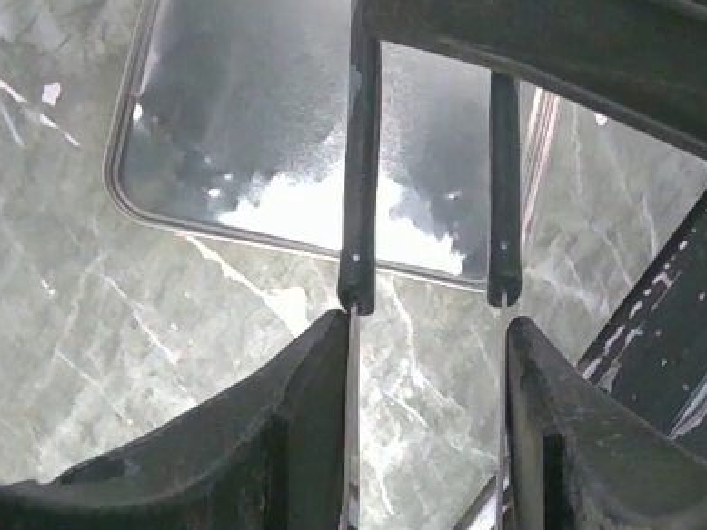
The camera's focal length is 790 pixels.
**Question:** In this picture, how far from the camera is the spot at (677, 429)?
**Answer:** Its depth is about 39.6 centimetres.

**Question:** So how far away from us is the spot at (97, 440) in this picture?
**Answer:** That's 33.1 centimetres.

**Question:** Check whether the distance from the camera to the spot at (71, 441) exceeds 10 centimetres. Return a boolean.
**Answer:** true

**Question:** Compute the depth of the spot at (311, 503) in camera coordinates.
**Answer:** The spot at (311, 503) sits about 10.7 centimetres away.

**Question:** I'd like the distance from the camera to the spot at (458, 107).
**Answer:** Its depth is about 35.6 centimetres.

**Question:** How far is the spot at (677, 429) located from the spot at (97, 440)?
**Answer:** That's roughly 27.8 centimetres.

